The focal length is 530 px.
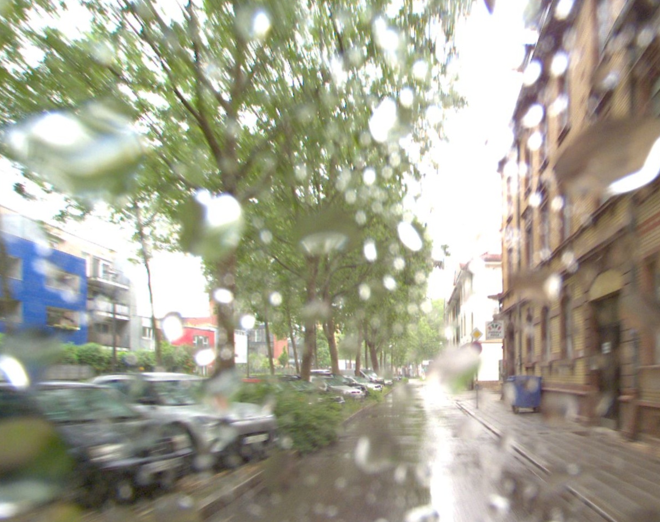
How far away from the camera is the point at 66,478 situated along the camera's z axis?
6.31 metres

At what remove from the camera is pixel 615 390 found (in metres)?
12.2

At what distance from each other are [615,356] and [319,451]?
7.84 meters

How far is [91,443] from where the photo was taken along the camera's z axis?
20.9 ft

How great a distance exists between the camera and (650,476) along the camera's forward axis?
6.08 meters

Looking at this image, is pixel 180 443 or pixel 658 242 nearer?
pixel 180 443

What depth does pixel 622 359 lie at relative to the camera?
11.8 meters

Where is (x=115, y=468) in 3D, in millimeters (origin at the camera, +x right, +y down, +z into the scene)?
(-2466, 2400, 6292)

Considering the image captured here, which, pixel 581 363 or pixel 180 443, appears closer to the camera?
pixel 180 443

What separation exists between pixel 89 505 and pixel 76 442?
0.73 metres

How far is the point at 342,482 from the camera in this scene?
702 centimetres

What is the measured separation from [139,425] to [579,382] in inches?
447

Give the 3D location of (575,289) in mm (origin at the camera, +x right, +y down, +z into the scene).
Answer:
(6858, 729, 14106)

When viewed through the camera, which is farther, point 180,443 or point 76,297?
point 76,297

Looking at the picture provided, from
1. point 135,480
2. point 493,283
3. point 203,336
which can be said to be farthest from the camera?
point 203,336

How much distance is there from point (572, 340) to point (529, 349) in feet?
20.4

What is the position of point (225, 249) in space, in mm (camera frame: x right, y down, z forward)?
(-2451, -181, 14009)

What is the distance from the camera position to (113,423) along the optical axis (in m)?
6.65

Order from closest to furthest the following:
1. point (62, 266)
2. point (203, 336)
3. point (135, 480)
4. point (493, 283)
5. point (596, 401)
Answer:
1. point (135, 480)
2. point (596, 401)
3. point (493, 283)
4. point (62, 266)
5. point (203, 336)

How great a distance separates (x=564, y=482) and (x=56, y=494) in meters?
6.21

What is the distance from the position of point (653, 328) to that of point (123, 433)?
9.18 m

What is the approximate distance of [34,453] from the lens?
21.9ft

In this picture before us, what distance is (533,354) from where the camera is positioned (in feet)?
62.8
